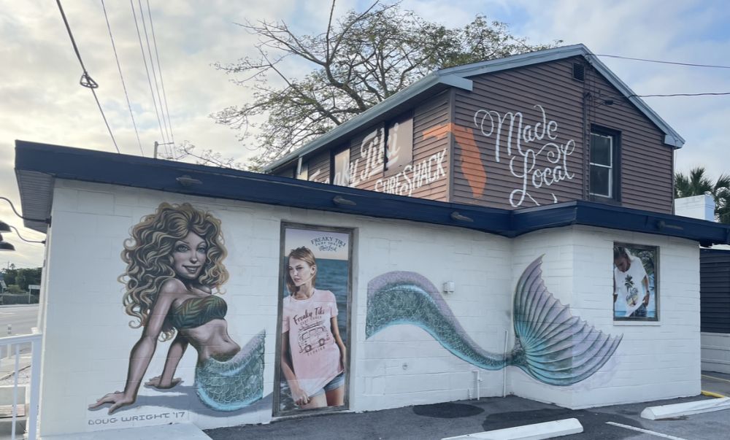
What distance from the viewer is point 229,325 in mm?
7125

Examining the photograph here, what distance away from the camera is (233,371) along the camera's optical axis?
7.10 metres

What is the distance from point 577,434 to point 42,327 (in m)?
6.73

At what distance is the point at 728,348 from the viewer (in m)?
13.2

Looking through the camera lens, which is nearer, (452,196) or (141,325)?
(141,325)

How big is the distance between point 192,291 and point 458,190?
5368mm

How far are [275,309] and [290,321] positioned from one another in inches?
13.4

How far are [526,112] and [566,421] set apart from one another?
647cm

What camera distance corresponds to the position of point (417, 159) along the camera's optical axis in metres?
11.5

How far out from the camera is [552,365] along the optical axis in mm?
8906

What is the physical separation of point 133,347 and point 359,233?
10.9 feet

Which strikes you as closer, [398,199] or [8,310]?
[398,199]

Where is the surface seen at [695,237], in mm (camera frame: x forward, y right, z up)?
(10211, 5819, -309)

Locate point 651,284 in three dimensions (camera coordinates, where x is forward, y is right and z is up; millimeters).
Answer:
(9930, 4909, -1101)

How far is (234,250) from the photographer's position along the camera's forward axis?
23.7 ft

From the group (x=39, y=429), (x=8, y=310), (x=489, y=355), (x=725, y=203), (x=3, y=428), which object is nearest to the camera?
(x=39, y=429)

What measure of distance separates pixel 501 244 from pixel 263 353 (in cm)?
448

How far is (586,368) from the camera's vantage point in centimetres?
879

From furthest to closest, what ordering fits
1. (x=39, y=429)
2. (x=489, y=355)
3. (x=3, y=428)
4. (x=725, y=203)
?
(x=725, y=203) > (x=489, y=355) > (x=3, y=428) > (x=39, y=429)

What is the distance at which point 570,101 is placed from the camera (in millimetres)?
12367

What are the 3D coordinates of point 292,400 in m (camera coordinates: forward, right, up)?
(7.62, -0.95, -2.38)

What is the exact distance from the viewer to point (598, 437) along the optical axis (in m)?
7.05

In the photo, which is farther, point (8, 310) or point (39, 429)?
point (8, 310)
